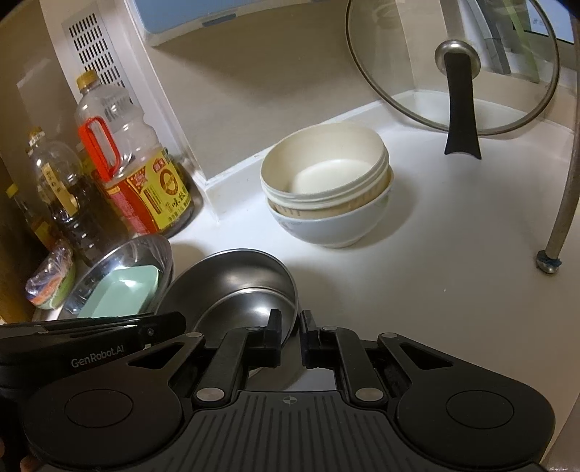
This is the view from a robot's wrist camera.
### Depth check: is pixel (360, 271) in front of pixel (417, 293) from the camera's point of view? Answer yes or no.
No

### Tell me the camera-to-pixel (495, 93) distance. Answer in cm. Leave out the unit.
31.7

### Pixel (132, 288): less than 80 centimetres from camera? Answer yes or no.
Yes

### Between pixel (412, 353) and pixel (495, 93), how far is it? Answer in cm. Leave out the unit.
52.0

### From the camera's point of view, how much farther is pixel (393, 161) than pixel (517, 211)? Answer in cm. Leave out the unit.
14.4

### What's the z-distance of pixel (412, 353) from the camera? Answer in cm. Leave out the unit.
7.6

